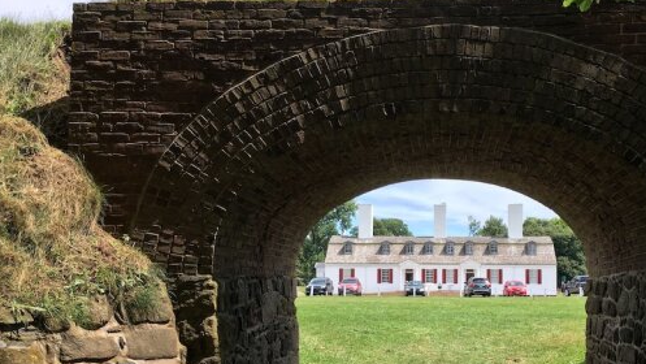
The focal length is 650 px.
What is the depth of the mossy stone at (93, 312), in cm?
493.4
